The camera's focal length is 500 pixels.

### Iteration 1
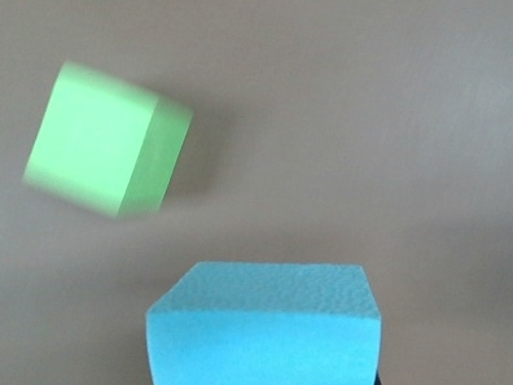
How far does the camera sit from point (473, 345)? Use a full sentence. Relative to the camera, point (473, 345) sits at a depth of 12.3 inches.

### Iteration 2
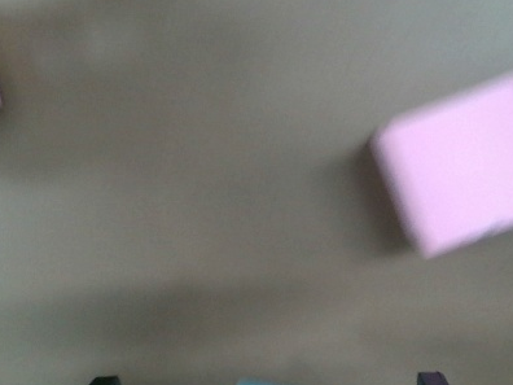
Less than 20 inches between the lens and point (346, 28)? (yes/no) yes
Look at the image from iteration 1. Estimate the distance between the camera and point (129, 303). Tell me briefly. The distance from the camera to point (129, 303) is 13.8 inches.
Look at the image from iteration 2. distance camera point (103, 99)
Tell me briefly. The depth at point (103, 99) is 11.6 inches.
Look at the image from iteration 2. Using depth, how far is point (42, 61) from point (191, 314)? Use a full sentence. Measured point to point, point (42, 61) and point (191, 314) are 6.6 inches apart.
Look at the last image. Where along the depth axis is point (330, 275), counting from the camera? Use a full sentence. From where the picture was taken, point (330, 275) is about 11.0 inches away.
